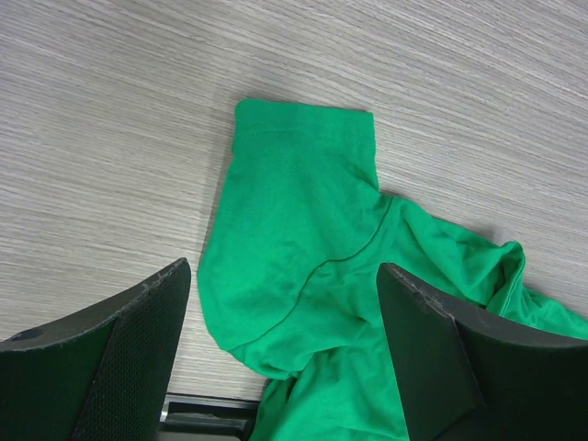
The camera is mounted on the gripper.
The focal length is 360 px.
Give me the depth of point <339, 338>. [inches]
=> 11.0 in.
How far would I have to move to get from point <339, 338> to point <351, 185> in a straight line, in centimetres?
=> 11.9 cm.
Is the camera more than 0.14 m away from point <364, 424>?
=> Yes.
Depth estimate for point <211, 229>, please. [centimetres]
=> 26.1 cm.
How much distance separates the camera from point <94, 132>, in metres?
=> 0.225 m.
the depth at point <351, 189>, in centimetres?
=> 26.2 cm.
